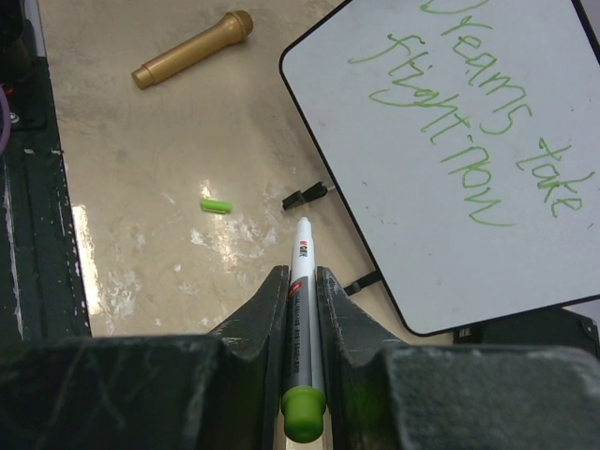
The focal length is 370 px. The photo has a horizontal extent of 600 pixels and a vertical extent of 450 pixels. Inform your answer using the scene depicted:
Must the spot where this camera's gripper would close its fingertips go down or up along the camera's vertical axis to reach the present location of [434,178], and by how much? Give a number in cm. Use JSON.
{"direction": "up", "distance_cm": 8.0}

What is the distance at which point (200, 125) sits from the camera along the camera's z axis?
1.852ft

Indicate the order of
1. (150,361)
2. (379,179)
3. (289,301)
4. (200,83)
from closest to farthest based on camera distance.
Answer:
(150,361) < (289,301) < (379,179) < (200,83)

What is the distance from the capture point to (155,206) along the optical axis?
1.619 ft

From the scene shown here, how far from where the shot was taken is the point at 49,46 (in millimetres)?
547

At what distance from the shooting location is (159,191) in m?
0.50

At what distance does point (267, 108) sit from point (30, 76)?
1.102 feet

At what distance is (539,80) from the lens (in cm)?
35.5

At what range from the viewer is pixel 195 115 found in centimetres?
56.8

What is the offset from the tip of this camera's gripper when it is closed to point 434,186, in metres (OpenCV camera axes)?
(0.153, -0.071, 0.289)

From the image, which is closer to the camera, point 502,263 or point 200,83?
point 502,263

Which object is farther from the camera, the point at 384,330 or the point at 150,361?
the point at 384,330

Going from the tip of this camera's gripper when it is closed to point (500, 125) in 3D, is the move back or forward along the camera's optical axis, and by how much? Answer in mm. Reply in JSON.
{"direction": "forward", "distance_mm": 234}

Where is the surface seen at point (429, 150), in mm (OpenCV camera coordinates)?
(142, -93, 427)

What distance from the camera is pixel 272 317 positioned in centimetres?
9.3

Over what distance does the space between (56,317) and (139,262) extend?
0.340 feet

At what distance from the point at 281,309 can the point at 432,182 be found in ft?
1.25

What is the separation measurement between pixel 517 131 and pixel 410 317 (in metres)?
0.25

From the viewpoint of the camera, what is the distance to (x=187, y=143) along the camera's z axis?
546 millimetres

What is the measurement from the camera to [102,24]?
59.0 centimetres

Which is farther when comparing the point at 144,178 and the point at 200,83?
the point at 200,83

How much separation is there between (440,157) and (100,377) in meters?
0.44

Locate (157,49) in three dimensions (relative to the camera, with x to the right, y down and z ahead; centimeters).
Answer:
(-24.6, -29.9, 60.2)

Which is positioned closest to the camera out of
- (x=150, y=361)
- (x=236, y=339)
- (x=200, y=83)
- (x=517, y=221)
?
(x=150, y=361)

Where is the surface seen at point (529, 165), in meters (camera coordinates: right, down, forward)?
(0.232, -0.068, 0.382)

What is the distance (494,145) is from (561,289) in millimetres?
178

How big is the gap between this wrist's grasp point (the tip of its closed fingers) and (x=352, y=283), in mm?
372
